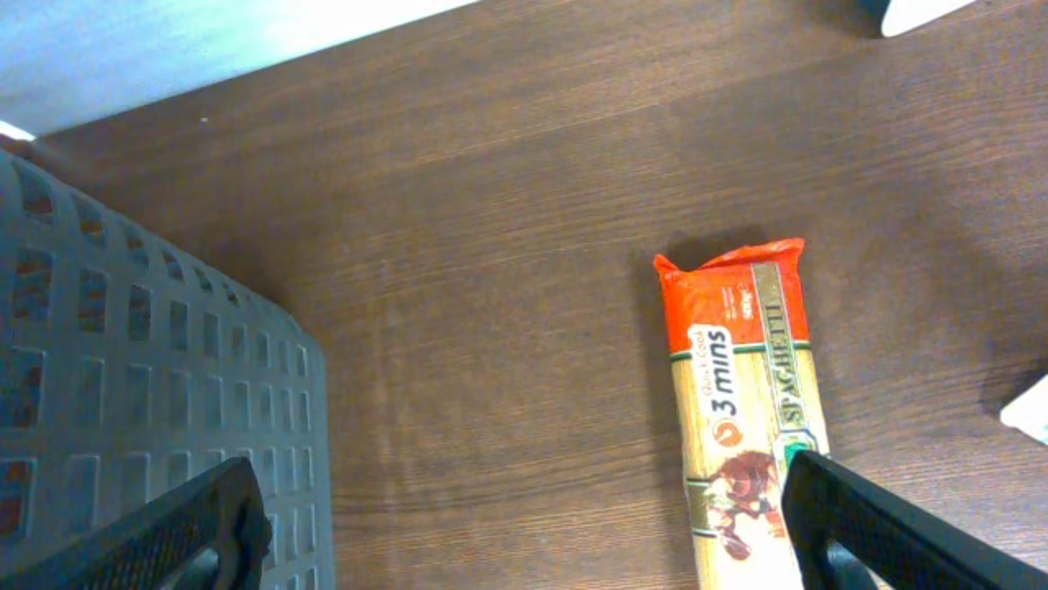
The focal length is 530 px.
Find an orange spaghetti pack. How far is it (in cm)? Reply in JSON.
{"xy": [737, 322], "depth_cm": 32.4}
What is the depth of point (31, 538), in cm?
16.5
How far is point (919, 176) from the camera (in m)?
0.360
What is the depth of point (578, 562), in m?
0.343
